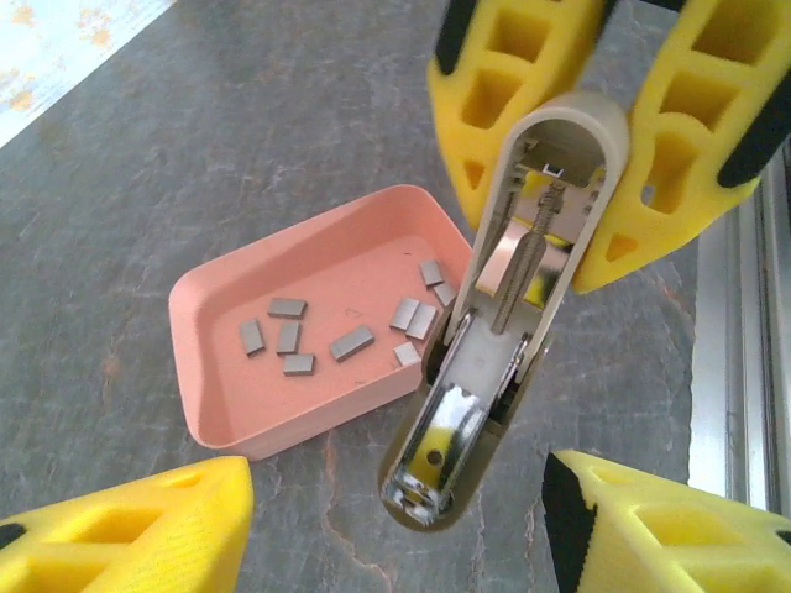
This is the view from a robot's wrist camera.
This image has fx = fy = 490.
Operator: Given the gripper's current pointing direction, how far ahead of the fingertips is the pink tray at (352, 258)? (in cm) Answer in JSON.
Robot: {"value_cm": 26.1}
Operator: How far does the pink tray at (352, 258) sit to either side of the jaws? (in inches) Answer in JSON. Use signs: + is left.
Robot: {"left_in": 1.3}
